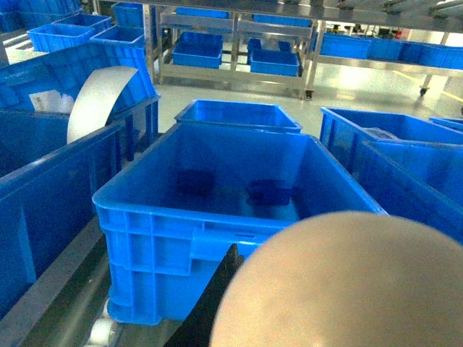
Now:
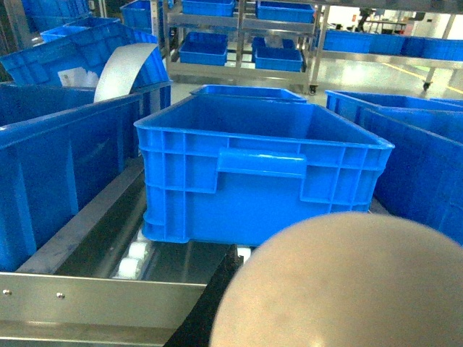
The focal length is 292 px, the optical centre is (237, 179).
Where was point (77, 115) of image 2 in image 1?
[32, 174]
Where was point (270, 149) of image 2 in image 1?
[251, 230]
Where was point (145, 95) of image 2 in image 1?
[127, 120]
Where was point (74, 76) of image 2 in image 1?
[48, 99]
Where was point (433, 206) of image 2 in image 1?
hidden
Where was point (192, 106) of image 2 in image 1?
[175, 140]
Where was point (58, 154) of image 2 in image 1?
[7, 225]
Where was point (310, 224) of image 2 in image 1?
on the gripper
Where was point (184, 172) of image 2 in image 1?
[152, 254]
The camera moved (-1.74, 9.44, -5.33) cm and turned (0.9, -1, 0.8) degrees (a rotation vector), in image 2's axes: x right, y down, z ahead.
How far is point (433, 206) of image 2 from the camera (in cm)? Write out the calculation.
In image 1: hidden, so can't triangulate
Depth by eye ≈ 43.9 cm
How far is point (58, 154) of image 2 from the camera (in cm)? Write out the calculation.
In image 1: (7, 225)
Lens distortion: small
Without the rotation = (7, 225) rotated by (-0.9, 1, -0.8) degrees = (15, 232)
Disparity in y = 232 - 154 = 78 px
Pixels from centre = 232 - 179 = 53 px
Depth = (focal length * move down - pixels from centre * move ahead) / disparity = (292 * 9.44 - 53 * (-5.33)) / 78 = (2756.48 - (-282.49)) / 78 = 3038.97 / 78 = 39.0 cm
